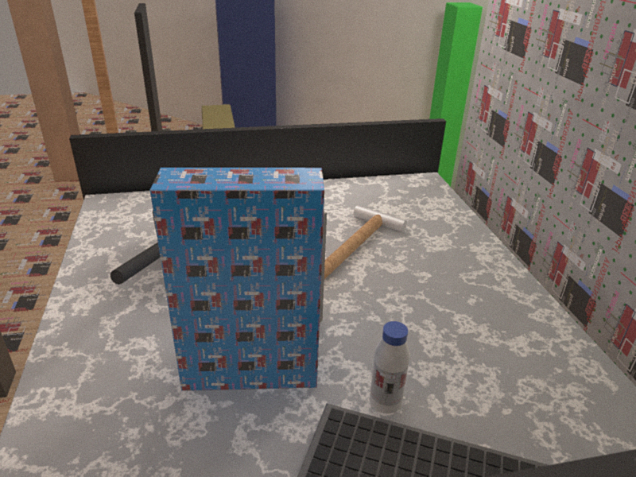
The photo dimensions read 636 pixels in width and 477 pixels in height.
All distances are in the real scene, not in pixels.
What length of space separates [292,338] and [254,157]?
25.44 inches

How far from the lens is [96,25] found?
2.423 metres

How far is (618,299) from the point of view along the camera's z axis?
83.5 centimetres

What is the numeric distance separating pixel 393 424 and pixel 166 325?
14.80 inches

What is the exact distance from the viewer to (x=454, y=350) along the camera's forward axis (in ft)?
2.562

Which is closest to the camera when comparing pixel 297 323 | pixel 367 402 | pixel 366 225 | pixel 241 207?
pixel 241 207

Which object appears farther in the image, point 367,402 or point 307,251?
point 367,402

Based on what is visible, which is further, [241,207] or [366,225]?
[366,225]

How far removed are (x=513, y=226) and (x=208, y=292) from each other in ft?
2.418

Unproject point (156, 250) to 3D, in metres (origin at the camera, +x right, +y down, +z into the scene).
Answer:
(-0.244, 0.017, 0.795)

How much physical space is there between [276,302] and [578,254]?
1.911 feet

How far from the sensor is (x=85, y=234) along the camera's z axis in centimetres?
102.5

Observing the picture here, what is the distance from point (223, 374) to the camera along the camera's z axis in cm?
69.0

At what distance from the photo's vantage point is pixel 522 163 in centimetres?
105.9

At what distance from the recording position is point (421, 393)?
2.327ft

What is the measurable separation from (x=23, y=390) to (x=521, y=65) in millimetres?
1015

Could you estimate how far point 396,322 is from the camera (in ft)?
2.110

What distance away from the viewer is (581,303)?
3.022ft

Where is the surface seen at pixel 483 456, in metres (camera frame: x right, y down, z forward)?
(0.192, 0.253, 0.610)

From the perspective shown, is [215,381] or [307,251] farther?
[215,381]

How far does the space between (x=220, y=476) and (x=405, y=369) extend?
249mm

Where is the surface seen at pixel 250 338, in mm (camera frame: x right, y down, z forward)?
(-84, 125, 659)

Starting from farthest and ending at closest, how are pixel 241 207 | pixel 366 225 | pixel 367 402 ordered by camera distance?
pixel 366 225 > pixel 367 402 > pixel 241 207
